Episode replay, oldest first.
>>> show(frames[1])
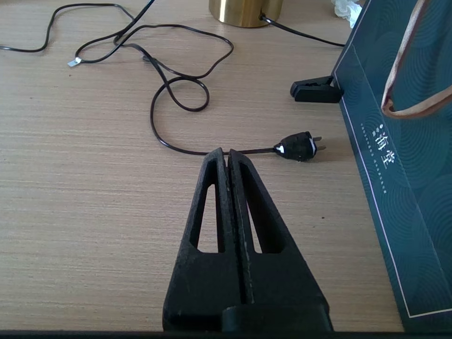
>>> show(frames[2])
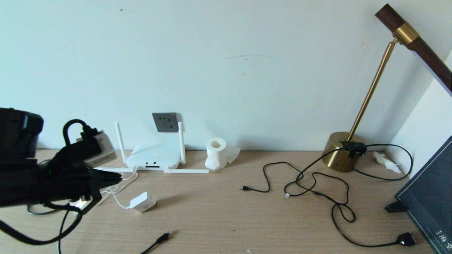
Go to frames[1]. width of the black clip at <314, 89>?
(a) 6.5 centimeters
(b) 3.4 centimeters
(b) 3.4 centimeters
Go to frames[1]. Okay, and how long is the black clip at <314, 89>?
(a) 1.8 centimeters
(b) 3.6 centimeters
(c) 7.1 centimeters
(c) 7.1 centimeters
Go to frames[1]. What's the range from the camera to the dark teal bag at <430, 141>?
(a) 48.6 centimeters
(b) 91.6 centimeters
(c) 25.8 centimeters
(c) 25.8 centimeters
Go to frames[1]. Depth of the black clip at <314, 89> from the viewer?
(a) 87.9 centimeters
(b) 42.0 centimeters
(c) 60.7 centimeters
(b) 42.0 centimeters
